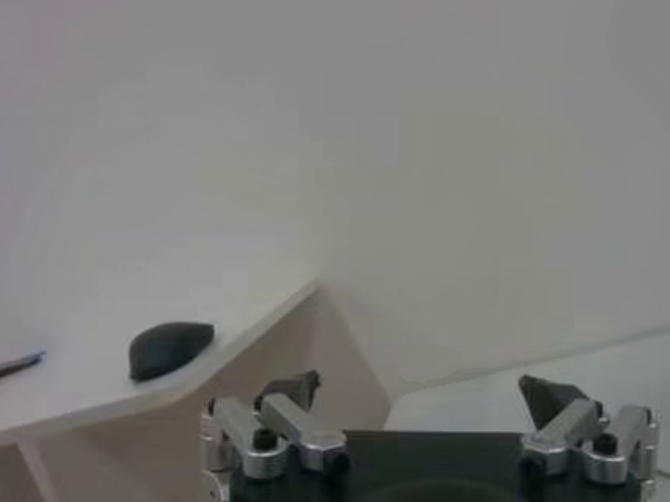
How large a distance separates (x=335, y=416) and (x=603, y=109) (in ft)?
1.91

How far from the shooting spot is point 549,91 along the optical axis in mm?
604

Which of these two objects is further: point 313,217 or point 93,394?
point 313,217

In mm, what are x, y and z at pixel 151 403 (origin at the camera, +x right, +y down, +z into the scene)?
(-158, 133, 470)

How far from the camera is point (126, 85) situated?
76.9 centimetres

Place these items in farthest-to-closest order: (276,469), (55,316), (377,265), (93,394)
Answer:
1. (55,316)
2. (377,265)
3. (93,394)
4. (276,469)

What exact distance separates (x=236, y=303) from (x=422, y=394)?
0.29 metres

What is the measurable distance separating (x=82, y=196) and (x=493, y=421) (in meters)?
0.69

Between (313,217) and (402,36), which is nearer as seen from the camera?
(402,36)

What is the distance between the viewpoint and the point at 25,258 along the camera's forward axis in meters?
0.90

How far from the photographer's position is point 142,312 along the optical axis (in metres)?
0.87

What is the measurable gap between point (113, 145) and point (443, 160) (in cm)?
48.4

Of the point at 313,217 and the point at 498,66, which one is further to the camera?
the point at 313,217

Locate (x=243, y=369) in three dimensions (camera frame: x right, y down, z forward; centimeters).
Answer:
(-14.0, 18.7, 83.7)

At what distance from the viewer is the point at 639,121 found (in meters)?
0.58

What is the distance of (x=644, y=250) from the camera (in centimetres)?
61.6

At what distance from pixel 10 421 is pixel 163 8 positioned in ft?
1.73

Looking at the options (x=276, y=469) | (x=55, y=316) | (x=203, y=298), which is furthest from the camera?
(x=55, y=316)

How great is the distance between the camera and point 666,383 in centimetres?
52.6

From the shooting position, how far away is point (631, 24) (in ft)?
1.83

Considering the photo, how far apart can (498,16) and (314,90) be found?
9.79 inches

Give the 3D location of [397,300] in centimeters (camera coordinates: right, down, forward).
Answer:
(9.1, 7.0, 73.2)

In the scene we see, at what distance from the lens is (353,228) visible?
724 mm
